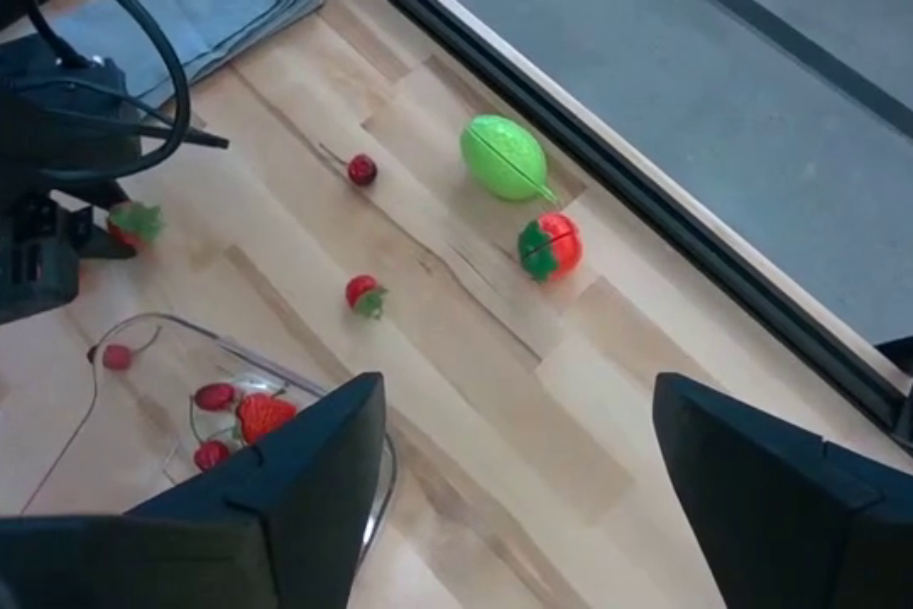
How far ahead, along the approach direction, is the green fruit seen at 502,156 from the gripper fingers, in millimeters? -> Approx. 293 millimeters.
